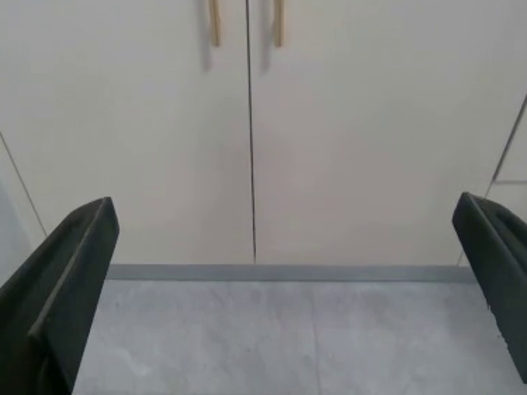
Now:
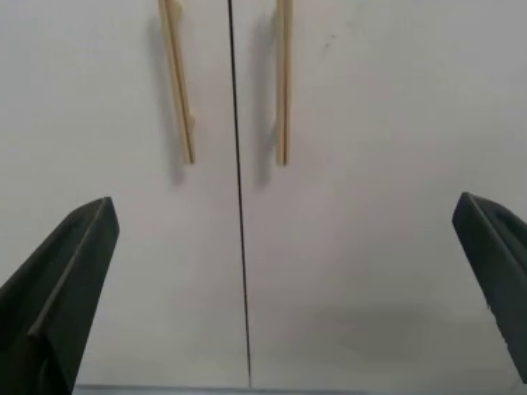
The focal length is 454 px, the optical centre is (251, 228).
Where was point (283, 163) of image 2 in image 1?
[280, 46]
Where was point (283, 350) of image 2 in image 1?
[279, 218]
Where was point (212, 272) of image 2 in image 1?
[230, 141]
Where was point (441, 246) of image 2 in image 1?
[385, 119]
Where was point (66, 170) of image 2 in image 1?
[140, 57]
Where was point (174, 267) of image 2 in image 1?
[205, 138]
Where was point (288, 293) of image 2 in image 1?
[283, 161]
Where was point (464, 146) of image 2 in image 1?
[391, 39]
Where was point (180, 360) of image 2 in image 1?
[203, 229]
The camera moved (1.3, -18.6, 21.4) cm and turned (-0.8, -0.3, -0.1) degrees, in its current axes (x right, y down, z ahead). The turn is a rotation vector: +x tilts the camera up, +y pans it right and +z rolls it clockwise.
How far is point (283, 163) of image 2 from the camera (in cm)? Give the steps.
In image 1: (280, 46)
Lens distortion: small
Corrected for the turn = (280, 46) rotated by (0.8, 0.3, 0.1) degrees = (283, 39)
Shift in y = 39 - 163 = -124 px
Pixels from centre = 39 - 228 = -189 px
Depth = (focal length · move down - pixels from centre · move ahead) / shift = (454 · (-18.6) - (-189) · 21.4) / (-124) = (-8444.4 - (-4044.6)) / (-124) = -4399.8 / (-124) = 35.5 cm
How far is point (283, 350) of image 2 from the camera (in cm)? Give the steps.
In image 1: (279, 218)
Lens distortion: small
Corrected for the turn = (279, 218) rotated by (0.8, 0.3, 0.1) degrees = (281, 212)
Shift in y = 212 - 350 = -138 px
Pixels from centre = 212 - 228 = -16 px
Depth = (focal length · move down - pixels from centre · move ahead) / shift = (454 · (-18.6) - (-16) · 21.4) / (-138) = (-8444.4 - (-342.4)) / (-138) = -8102 / (-138) = 58.7 cm
